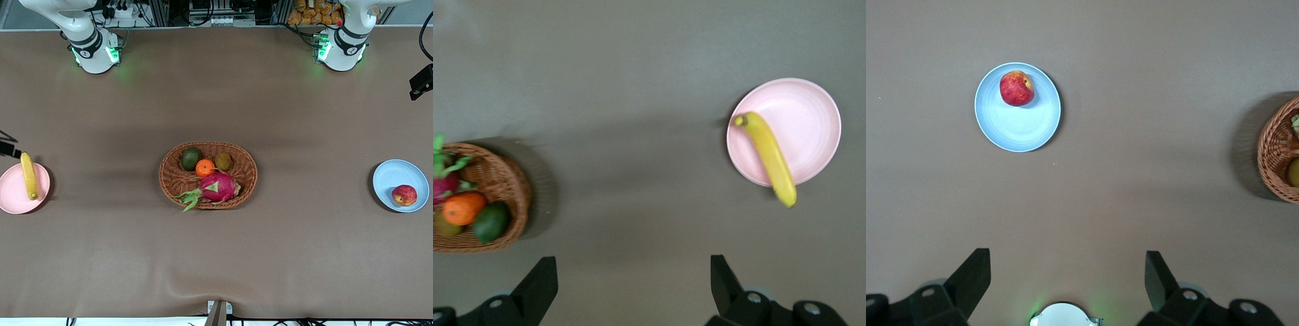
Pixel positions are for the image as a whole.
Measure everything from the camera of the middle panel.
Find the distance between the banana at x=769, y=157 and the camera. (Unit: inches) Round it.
Approx. 18 in
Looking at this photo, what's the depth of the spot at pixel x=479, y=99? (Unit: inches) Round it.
Approx. 22 in
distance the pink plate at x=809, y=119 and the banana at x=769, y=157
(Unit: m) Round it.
Approx. 0.11 m
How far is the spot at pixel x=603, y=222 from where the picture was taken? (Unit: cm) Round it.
Approx. 59 cm
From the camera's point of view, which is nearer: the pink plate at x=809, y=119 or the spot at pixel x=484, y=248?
The pink plate at x=809, y=119
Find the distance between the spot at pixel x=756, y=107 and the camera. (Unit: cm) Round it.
Approx. 48 cm
